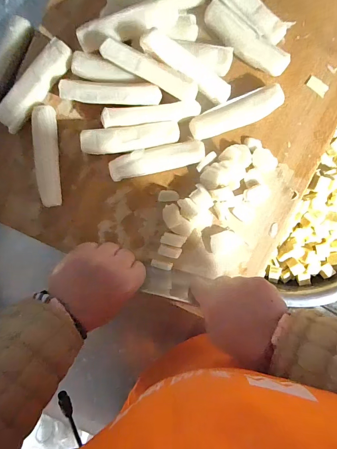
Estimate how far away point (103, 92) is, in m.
0.380
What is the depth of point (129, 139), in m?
0.397
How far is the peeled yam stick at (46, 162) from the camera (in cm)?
41.2
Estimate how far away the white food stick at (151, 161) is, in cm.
41.6
